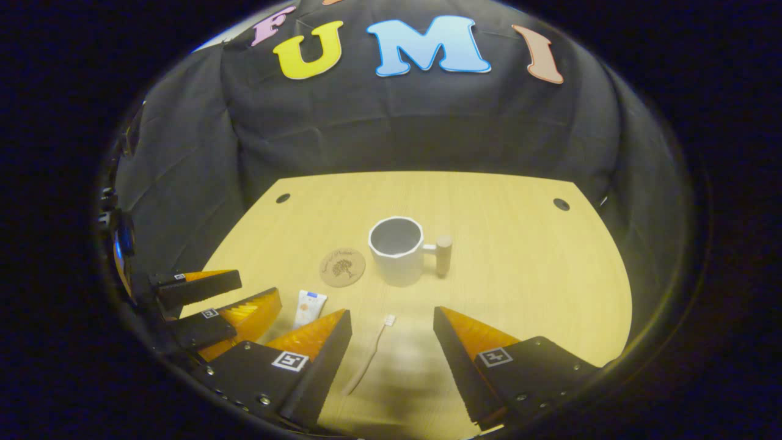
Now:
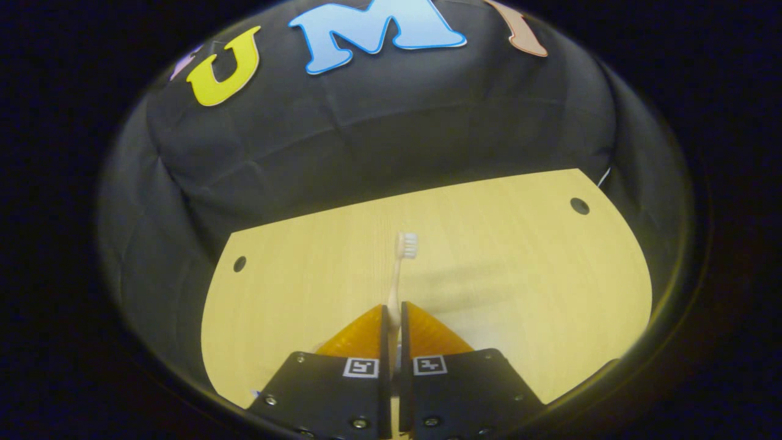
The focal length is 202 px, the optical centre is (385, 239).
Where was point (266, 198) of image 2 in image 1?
[317, 159]
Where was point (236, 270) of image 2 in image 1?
[278, 202]
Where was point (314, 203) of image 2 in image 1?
[354, 170]
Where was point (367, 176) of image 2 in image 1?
[401, 157]
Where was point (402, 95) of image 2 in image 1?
[438, 102]
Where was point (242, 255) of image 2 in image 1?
[287, 193]
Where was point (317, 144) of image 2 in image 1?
[370, 126]
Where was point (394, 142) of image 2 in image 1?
[426, 135]
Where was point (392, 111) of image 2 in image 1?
[429, 113]
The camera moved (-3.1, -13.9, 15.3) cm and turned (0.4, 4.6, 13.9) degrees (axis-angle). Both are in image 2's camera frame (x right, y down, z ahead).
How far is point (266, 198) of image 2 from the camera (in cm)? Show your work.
In image 1: (317, 159)
Lens distortion: too large to triangulate
Depth ≈ 60.0 cm
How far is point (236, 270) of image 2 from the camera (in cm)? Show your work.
In image 1: (278, 202)
Lens distortion: too large to triangulate
Depth ≈ 43.4 cm
